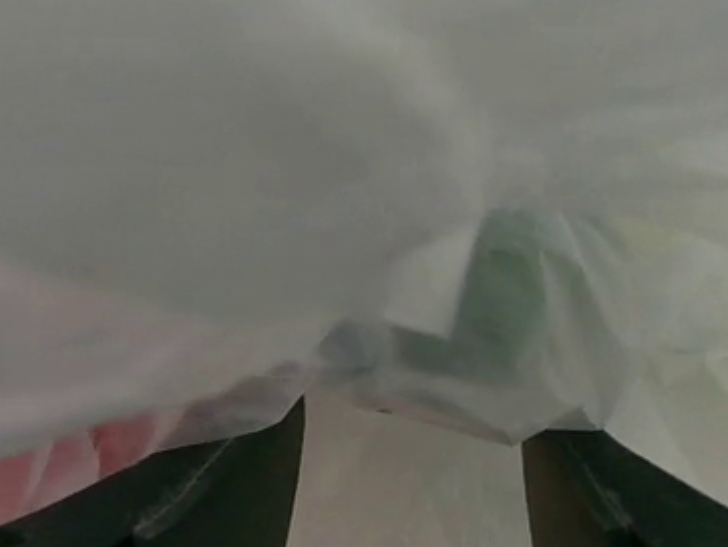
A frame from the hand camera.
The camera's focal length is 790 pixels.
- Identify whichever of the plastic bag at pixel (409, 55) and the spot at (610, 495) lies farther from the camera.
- Of the two, the plastic bag at pixel (409, 55) and the spot at (610, 495), the farther is the plastic bag at pixel (409, 55).
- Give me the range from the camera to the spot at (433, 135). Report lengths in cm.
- The spot at (433, 135) sits 18.7 centimetres from the camera.
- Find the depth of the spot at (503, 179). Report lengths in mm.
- Looking through the camera, the spot at (503, 179) is about 188 millimetres away.
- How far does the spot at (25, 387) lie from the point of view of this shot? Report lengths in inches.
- The spot at (25, 387) has a depth from the camera of 7.4 inches.
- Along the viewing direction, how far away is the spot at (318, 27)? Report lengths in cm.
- The distance between the lens and the spot at (318, 27) is 18.3 centimetres.
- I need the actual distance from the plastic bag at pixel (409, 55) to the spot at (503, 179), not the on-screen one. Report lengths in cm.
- The distance of the plastic bag at pixel (409, 55) from the spot at (503, 179) is about 3.7 centimetres.
